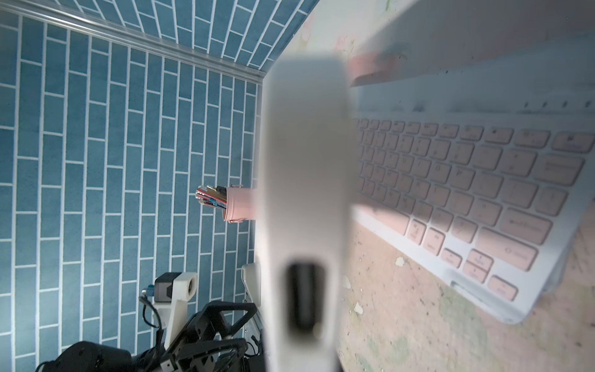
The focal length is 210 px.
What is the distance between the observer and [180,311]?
0.941 ft

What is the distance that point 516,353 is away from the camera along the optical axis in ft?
0.470

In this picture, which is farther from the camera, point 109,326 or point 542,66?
point 109,326

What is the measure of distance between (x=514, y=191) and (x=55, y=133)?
33.70 inches

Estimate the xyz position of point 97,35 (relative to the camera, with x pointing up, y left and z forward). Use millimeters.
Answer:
(381, 527, 544)

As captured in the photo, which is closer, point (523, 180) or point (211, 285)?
point (523, 180)

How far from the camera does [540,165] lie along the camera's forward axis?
131 mm

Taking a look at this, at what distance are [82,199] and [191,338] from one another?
53.1 cm

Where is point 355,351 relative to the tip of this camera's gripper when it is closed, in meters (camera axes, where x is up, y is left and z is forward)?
(-0.144, -0.073, 0.181)

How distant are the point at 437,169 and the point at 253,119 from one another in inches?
26.38

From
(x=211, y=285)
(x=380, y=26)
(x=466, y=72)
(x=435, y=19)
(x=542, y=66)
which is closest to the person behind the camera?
(x=542, y=66)

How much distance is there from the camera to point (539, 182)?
0.132m

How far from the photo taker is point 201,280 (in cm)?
69.9

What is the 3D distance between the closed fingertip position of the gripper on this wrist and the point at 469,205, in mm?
155

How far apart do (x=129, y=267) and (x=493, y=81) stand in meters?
0.830

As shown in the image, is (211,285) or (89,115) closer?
(89,115)

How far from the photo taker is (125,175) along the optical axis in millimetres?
590

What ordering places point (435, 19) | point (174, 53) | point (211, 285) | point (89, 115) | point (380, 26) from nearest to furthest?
point (435, 19), point (380, 26), point (89, 115), point (174, 53), point (211, 285)

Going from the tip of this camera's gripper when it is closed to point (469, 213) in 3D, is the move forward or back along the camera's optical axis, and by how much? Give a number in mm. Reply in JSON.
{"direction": "forward", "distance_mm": 69}

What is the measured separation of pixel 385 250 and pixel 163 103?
2.311ft

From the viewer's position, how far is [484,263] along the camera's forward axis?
15.6 cm

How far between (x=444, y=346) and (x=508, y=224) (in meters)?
0.113

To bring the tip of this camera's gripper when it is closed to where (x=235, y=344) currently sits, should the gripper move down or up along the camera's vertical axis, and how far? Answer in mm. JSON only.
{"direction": "down", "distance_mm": 126}

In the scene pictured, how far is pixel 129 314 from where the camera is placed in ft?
2.011

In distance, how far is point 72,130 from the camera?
534 mm

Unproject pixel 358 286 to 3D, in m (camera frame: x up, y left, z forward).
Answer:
(-0.115, -0.077, 0.276)

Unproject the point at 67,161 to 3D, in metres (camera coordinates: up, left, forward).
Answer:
(0.074, 0.595, 0.533)
